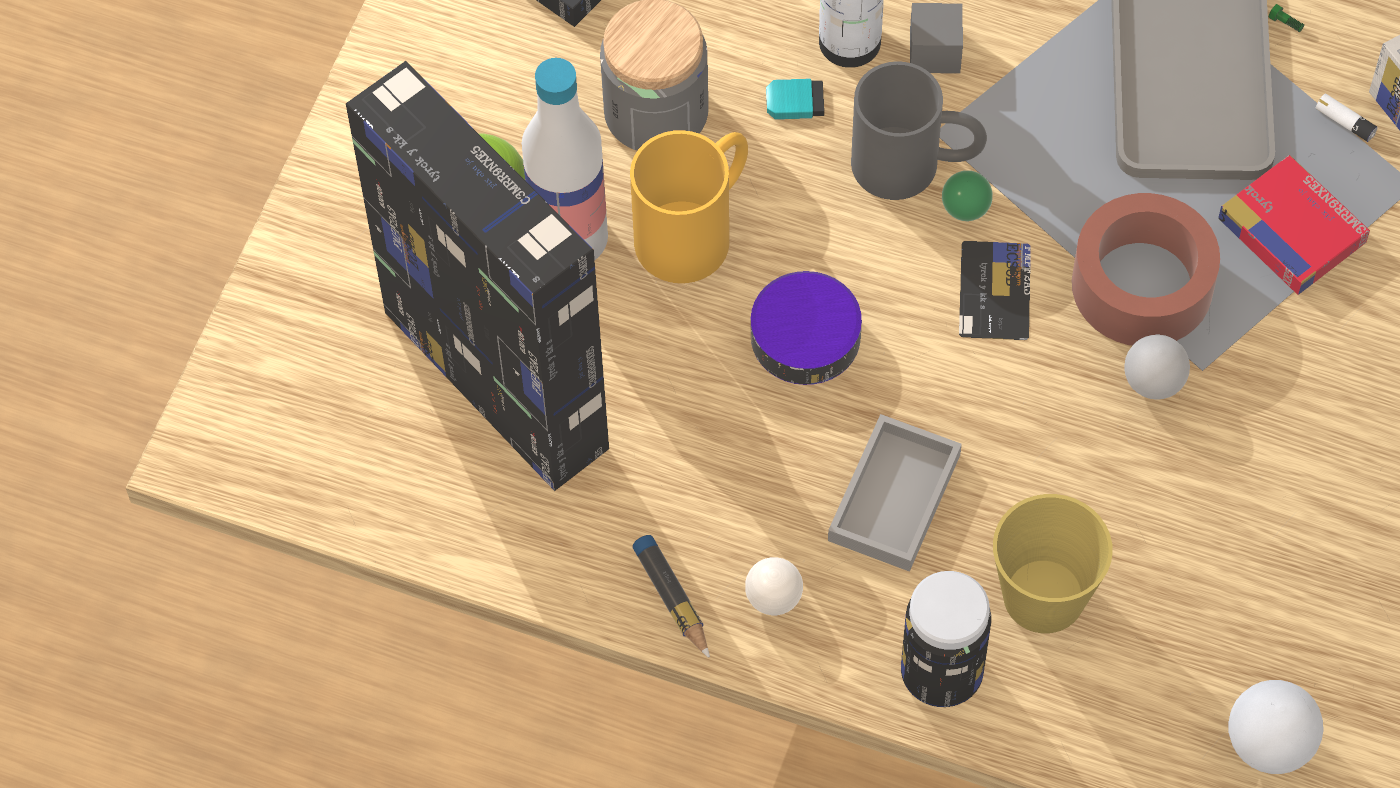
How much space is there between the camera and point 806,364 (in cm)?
265.6

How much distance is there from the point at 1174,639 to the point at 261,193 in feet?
4.232

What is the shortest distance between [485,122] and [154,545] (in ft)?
2.432

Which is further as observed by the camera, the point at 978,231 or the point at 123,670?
the point at 123,670

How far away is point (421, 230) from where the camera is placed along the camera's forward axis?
8.190 feet

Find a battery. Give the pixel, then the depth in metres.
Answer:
(1346, 117), 2.775 metres

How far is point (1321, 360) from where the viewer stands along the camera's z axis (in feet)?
8.824

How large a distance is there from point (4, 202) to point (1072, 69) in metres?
1.228

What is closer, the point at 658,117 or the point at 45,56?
the point at 658,117

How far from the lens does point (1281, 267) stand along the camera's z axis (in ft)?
8.889

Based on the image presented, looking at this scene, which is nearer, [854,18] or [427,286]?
[427,286]

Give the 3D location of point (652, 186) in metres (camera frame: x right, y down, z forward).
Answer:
(-0.037, -0.161, 2.722)

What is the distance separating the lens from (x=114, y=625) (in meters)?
3.305

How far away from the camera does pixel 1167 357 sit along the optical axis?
2637 millimetres

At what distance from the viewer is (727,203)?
267.6cm

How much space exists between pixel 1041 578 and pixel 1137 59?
0.469 metres

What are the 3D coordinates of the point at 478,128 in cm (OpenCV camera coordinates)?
(-17.7, -21.2, 279.7)

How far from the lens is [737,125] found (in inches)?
110.05
